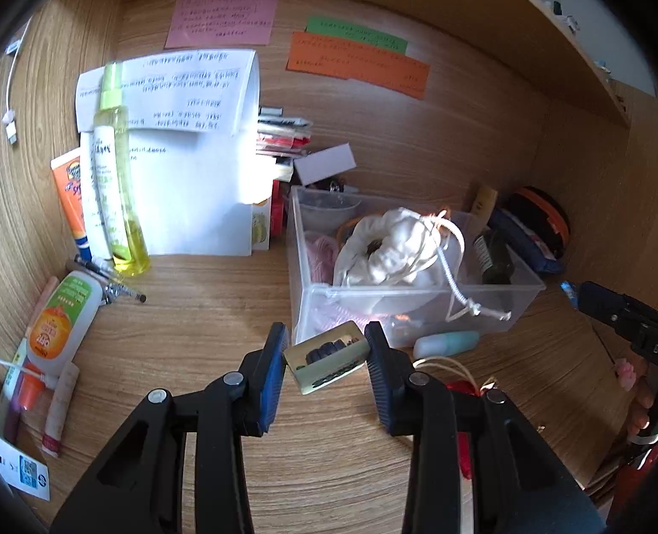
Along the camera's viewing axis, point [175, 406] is 6.6 centimetres out.
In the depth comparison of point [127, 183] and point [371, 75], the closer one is point [127, 183].
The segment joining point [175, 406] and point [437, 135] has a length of 46.7 centimetres.
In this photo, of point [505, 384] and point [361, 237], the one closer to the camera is point [361, 237].
